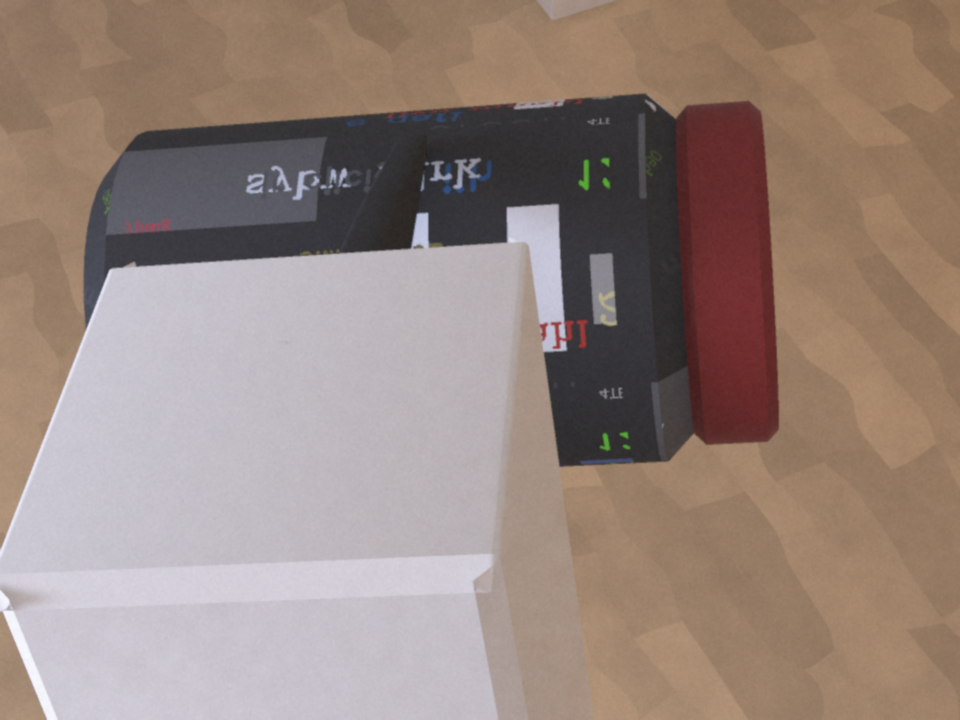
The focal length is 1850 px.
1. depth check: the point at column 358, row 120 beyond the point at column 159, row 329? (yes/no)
Yes
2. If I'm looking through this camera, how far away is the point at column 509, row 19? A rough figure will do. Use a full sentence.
The point at column 509, row 19 sits 2170 mm from the camera.
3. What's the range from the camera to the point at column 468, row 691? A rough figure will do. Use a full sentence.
Judging by eye, the point at column 468, row 691 is 200 mm from the camera.
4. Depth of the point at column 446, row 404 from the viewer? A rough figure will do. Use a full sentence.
Along the camera's viewing axis, the point at column 446, row 404 is 211 mm out.
